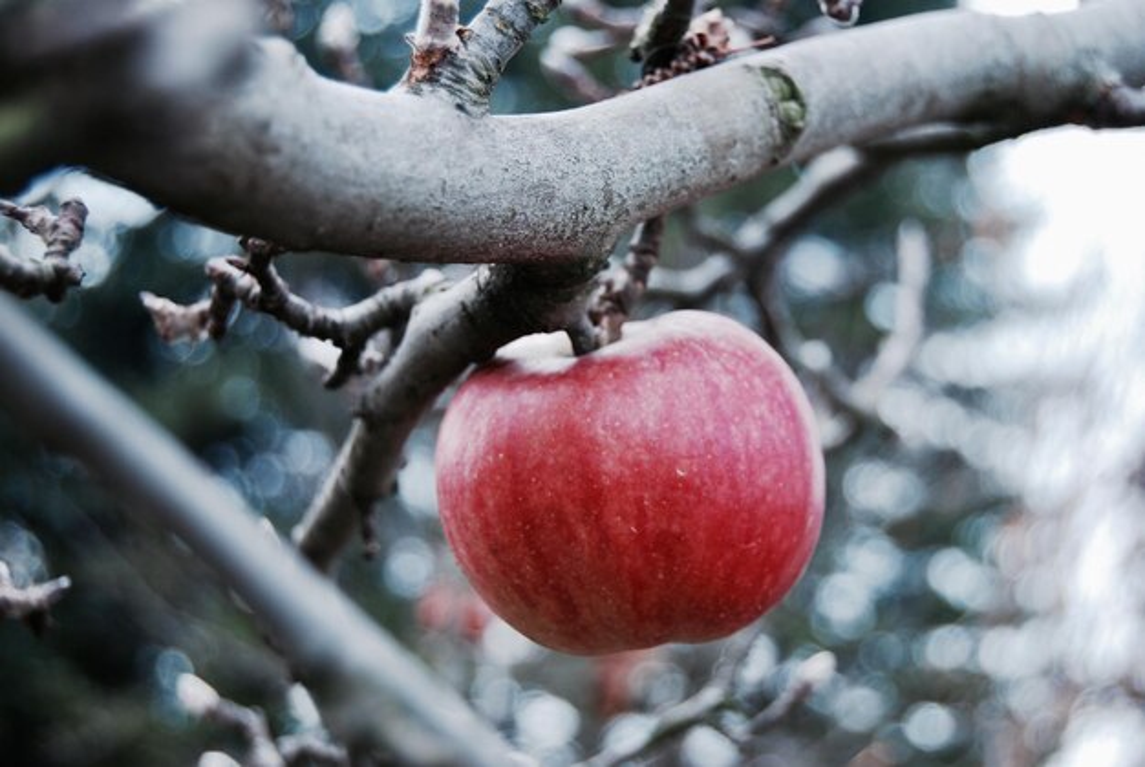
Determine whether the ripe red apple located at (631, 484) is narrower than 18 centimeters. Yes
